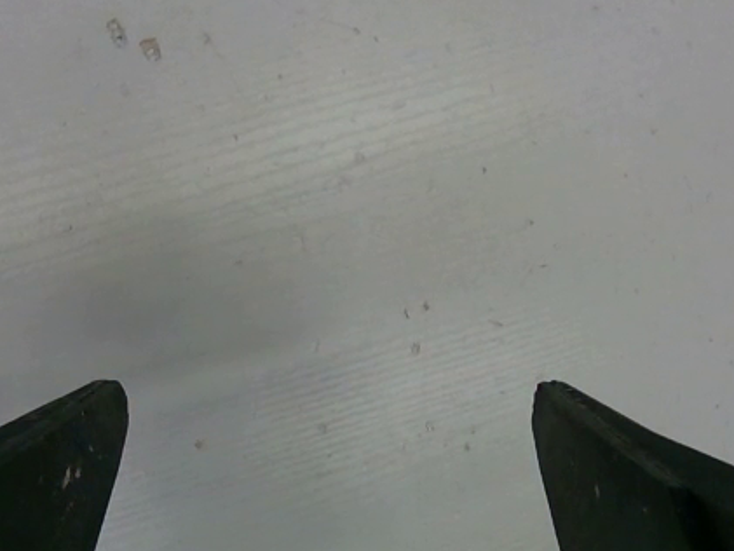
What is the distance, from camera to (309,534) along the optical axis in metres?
0.244

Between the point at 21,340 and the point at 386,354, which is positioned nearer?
the point at 21,340

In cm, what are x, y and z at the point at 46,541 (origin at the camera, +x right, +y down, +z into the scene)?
(-5.3, 4.4, 10.9)

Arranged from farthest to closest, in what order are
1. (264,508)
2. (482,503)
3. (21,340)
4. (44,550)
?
(482,503), (264,508), (21,340), (44,550)

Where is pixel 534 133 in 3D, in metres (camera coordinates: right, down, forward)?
(0.062, -0.053, 0.259)

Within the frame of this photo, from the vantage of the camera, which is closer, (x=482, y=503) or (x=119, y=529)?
(x=119, y=529)

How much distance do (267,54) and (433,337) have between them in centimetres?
11.4

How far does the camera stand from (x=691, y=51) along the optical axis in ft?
0.906

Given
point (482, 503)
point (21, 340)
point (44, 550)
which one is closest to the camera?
point (44, 550)

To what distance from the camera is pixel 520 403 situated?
0.265 metres

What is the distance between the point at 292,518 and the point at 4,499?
15.8 centimetres

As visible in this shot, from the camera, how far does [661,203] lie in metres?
0.277

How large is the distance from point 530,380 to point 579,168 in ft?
0.275

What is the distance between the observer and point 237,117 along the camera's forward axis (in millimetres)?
227

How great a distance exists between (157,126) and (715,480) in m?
0.189

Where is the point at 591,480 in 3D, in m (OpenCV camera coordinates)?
(0.038, 0.035, 0.113)

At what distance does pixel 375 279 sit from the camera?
0.245m

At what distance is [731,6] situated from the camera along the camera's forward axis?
0.918 ft

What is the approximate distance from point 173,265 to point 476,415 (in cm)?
12.6

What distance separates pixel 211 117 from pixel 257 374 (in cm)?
8.7

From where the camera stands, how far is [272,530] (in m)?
0.240

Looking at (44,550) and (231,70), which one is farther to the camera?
(231,70)

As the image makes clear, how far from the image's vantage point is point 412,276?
0.816 ft
